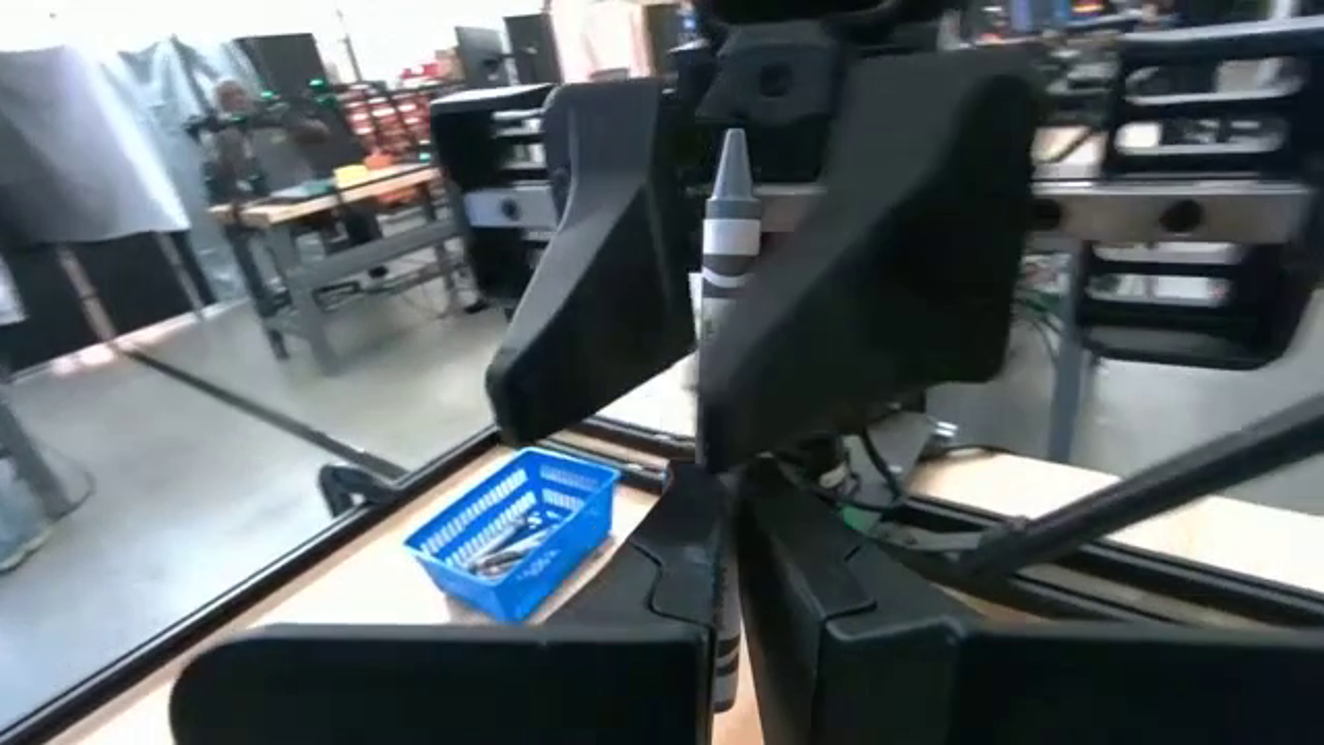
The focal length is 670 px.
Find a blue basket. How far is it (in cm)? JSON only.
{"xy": [549, 487], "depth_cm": 62.3}
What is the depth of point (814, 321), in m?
0.084
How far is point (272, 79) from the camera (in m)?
3.513
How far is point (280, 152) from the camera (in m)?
3.348
